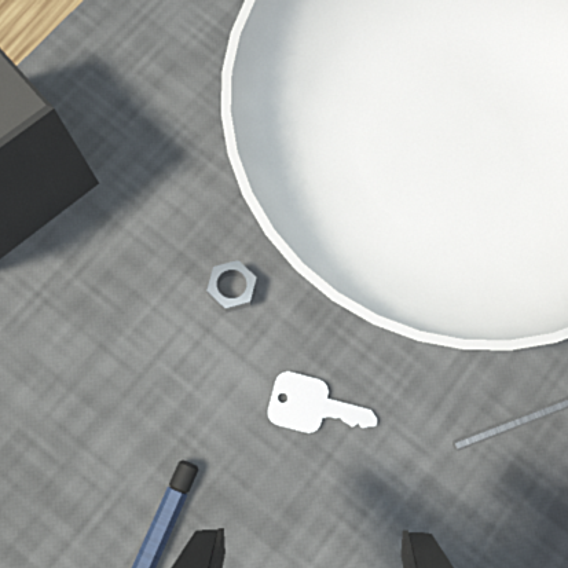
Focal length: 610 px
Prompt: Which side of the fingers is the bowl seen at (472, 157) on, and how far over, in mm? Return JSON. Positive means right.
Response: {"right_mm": 62}

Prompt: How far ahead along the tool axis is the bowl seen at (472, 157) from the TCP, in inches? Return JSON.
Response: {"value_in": 5}

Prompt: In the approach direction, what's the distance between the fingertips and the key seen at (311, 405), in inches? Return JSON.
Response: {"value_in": 3}

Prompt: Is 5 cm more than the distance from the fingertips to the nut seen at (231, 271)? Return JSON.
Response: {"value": false}

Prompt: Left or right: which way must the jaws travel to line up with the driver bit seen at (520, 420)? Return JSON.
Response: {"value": "right"}

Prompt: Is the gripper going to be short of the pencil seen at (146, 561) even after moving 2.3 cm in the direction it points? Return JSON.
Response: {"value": true}

